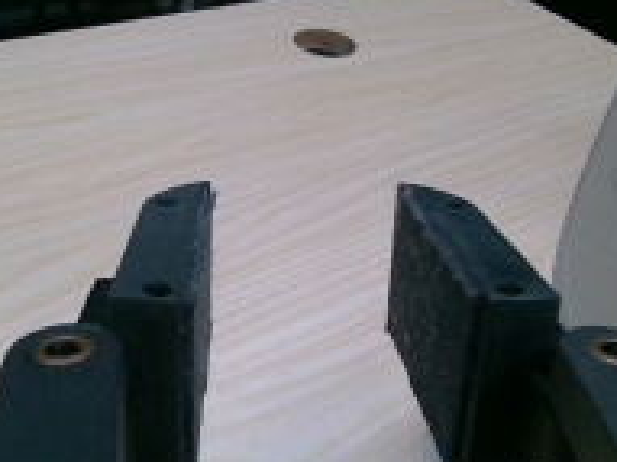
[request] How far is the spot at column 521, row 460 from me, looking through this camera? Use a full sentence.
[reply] Seen from the camera, the spot at column 521, row 460 lies at a depth of 8.7 cm.
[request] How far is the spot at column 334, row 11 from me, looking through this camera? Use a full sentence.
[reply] Seen from the camera, the spot at column 334, row 11 lies at a depth of 59.8 cm.
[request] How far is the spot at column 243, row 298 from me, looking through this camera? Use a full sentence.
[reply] Seen from the camera, the spot at column 243, row 298 lies at a depth of 32.2 cm.
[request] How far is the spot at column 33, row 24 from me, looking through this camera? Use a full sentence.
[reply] Seen from the camera, the spot at column 33, row 24 lies at a depth of 132.7 cm.
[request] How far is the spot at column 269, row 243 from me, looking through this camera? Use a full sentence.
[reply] Seen from the camera, the spot at column 269, row 243 lies at a depth of 35.4 cm.
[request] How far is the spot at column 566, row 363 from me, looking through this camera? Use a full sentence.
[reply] Seen from the camera, the spot at column 566, row 363 lies at a depth of 7.6 cm.
